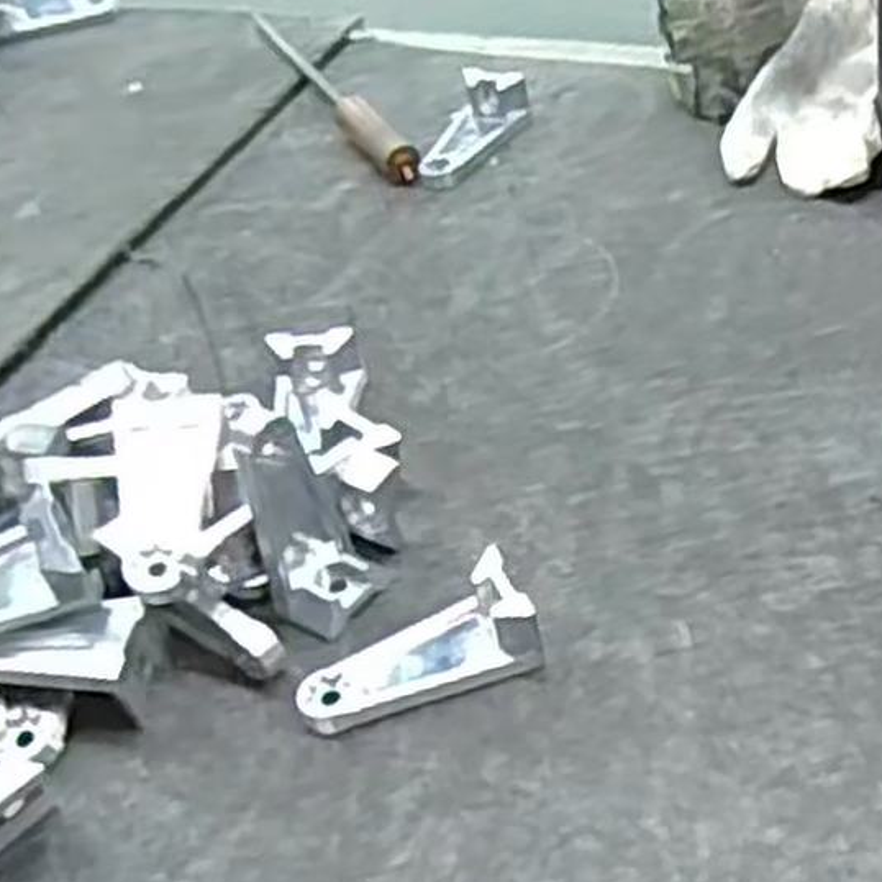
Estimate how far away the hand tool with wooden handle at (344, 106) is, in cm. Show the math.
Opposite edges: (251, 14), (416, 179)
Actual size ≈ 15.9 cm
Size in the image = √((416 − 251)² + (179 − 14)²) = 233 px
Focal length ≈ 1310 px
Depth = focal length × actual size / size in the image = 1310 × 15.9 / 233 = 89.4 cm
